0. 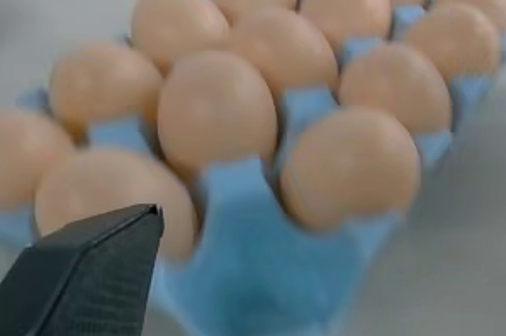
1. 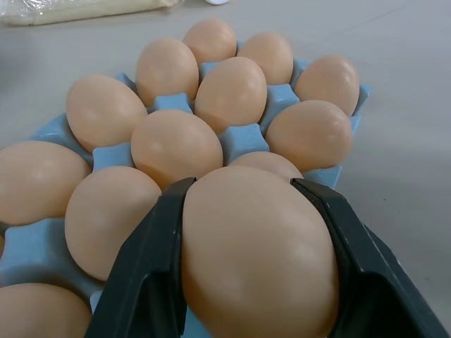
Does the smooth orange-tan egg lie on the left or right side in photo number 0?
Right.
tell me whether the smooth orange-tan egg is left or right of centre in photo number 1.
Right.
